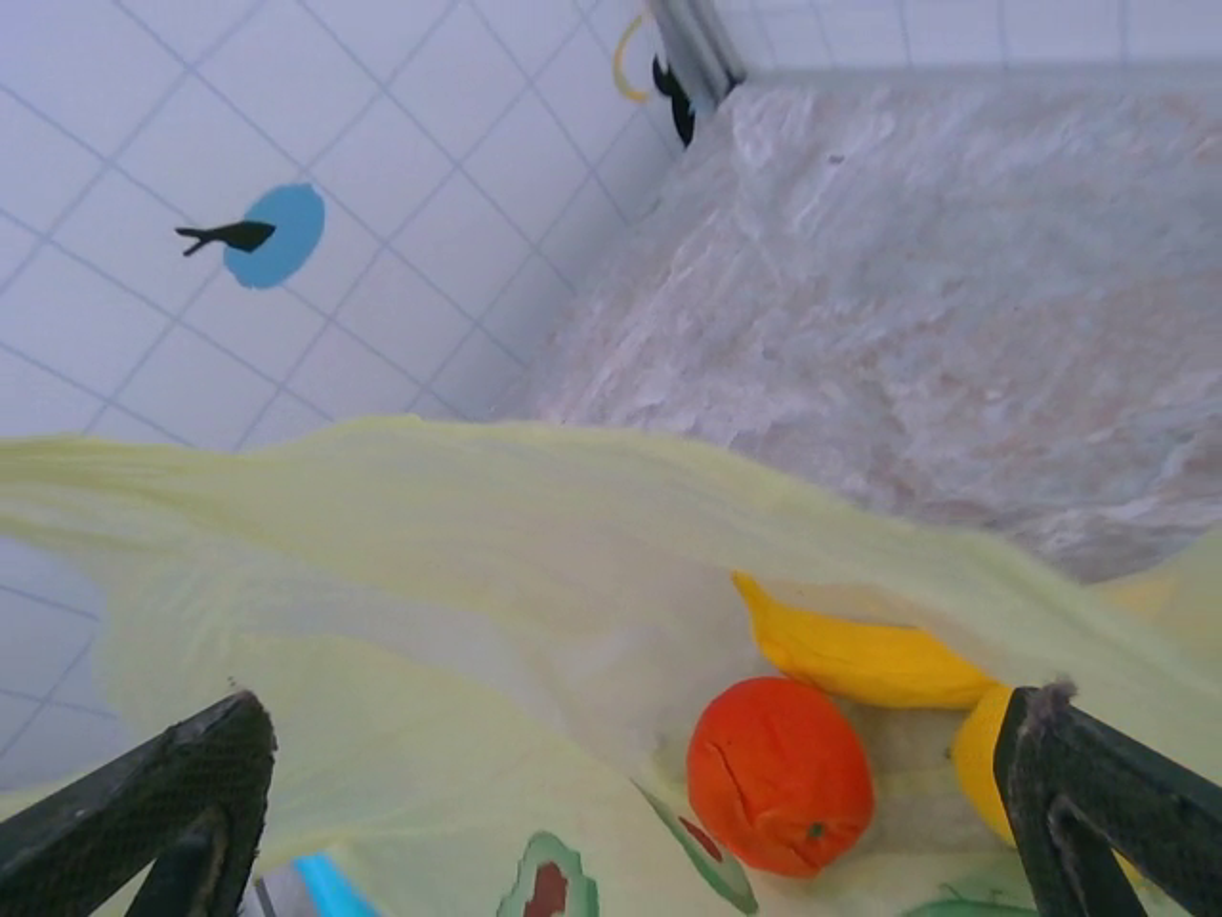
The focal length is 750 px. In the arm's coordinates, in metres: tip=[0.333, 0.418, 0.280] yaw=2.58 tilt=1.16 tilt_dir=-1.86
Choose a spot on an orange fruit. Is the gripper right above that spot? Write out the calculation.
Orange fruit: at (779, 774)
Where the gripper would land: (1010, 904)
Gap right in the image ≈ -0.059 m
Gap up in the image ≈ 0.041 m
Image right, in the arm's axes = (cos(yaw), sin(yaw)) = (cos(2.58), sin(2.58)) = (-0.846, 0.533)
Image up, in the arm's axes = (-sin(yaw), cos(yaw)) = (-0.533, -0.846)
Move = gap right × image right + gap up × image up = -0.059 × (-0.846, 0.533) + 0.041 × (-0.533, -0.846) = (0.028, -0.066) m
New position = tip + move = (0.333, 0.418) + (0.028, -0.066) = (0.361, 0.352) m
Distance to move = √(0.028² + (-0.066)²) = 0.072 m
Lined up (within 0.02 m)? 0.072 ≥ 0.02, so no
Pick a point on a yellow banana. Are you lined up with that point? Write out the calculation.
Yellow banana: at (860, 656)
Where the gripper would land: (1010, 904)
Gap right in the image ≈ -0.028 m
Gap up in the image ≈ 0.089 m
Image right, in the arm's axes = (cos(yaw), sin(yaw)) = (cos(2.58), sin(2.58)) = (-0.846, 0.533)
Image up, in the arm's axes = (-sin(yaw), cos(yaw)) = (-0.533, -0.846)
Move = gap right × image right + gap up × image up = -0.028 × (-0.846, 0.533) + 0.089 × (-0.533, -0.846) = (-0.024, -0.090) m
New position = tip + move = (0.333, 0.418) + (-0.024, -0.090) = (0.309, 0.328) m
Distance to move = √((-0.024)² + (-0.090)²) = 0.093 m
Lined up (within 0.02 m)? 0.093 ≥ 0.02, so no
